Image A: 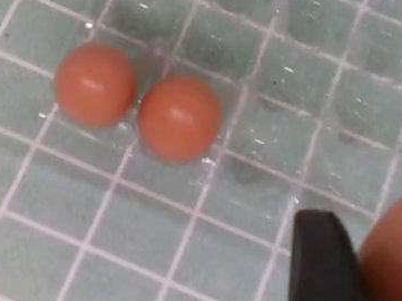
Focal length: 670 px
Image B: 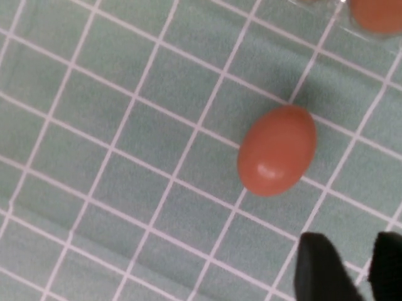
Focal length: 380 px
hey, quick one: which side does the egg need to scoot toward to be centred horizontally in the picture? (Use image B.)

left

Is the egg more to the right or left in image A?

left

